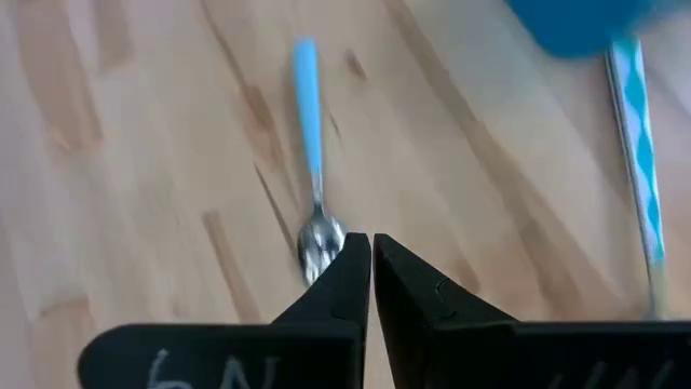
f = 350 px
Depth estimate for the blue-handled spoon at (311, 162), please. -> Around 21.3cm.
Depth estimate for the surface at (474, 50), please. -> Around 21.2cm.
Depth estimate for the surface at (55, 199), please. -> Around 23.4cm.
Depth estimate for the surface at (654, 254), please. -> Around 16.7cm.
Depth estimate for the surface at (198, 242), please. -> Around 21.4cm.
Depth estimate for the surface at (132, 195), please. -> Around 22.7cm.
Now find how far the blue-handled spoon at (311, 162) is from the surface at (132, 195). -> Around 12.0cm.
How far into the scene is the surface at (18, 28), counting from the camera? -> Around 26.7cm.
